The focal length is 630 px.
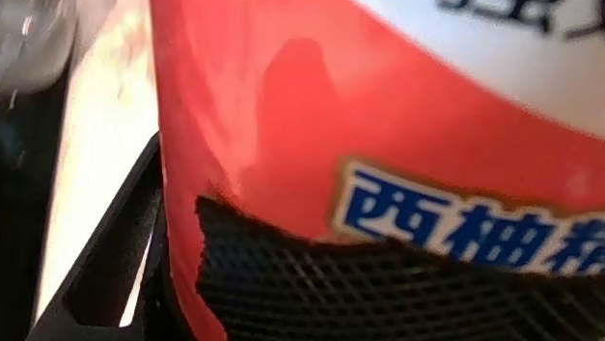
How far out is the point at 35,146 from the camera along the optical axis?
0.430 metres

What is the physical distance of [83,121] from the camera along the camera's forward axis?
44.8 centimetres

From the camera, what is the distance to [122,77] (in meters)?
0.460

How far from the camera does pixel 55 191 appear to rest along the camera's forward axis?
16.81 inches

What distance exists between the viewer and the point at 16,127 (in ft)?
1.404

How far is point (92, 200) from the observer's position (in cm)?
42.9

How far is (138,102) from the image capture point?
454 millimetres

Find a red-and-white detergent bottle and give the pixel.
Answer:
(413, 57)

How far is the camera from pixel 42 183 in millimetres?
426
